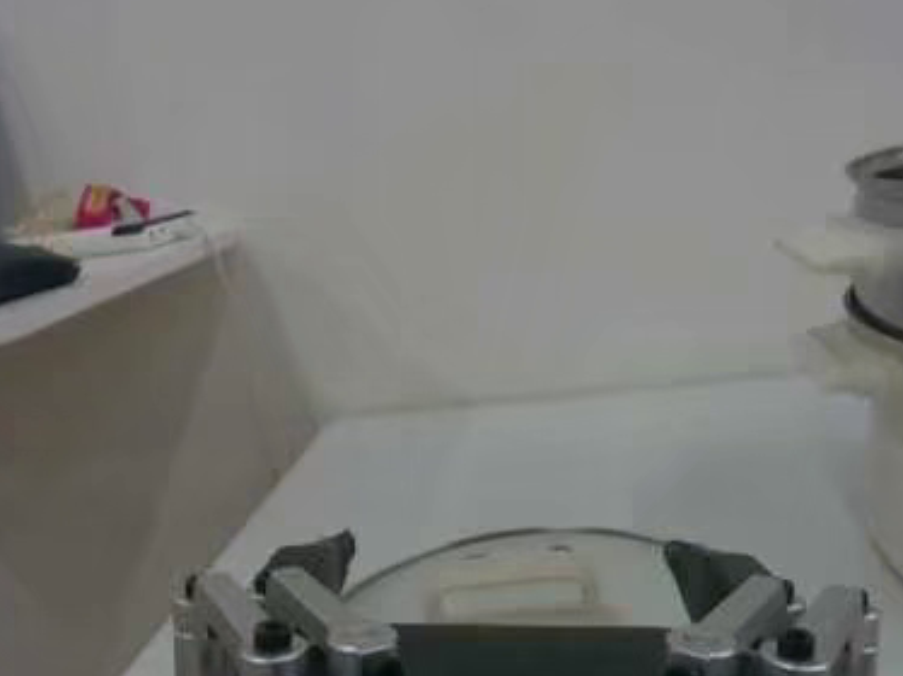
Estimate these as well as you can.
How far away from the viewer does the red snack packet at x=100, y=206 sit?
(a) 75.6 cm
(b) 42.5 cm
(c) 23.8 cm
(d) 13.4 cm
a
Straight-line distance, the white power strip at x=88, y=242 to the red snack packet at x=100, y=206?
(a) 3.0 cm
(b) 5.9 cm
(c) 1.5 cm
b
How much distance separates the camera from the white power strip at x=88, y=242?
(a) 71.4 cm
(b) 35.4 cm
a
